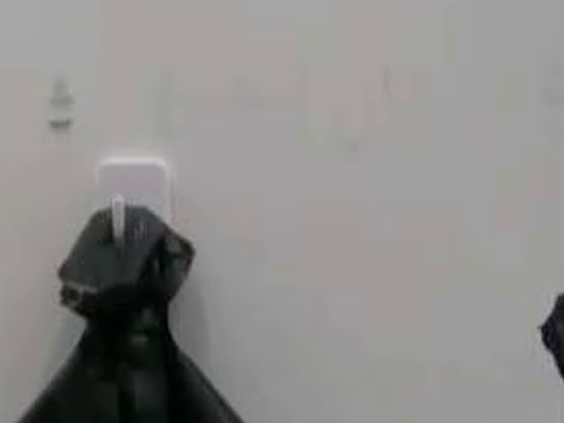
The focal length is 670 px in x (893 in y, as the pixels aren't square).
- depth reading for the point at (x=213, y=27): 17.6 inches
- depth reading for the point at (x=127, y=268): 14.4 inches
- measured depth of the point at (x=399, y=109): 17.3 inches
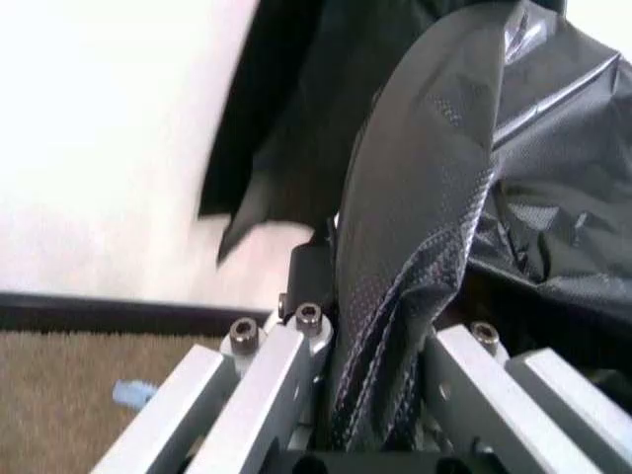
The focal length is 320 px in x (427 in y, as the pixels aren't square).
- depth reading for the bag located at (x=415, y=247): 3.4 inches
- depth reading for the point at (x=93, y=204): 12.2 inches
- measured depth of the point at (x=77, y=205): 12.0 inches
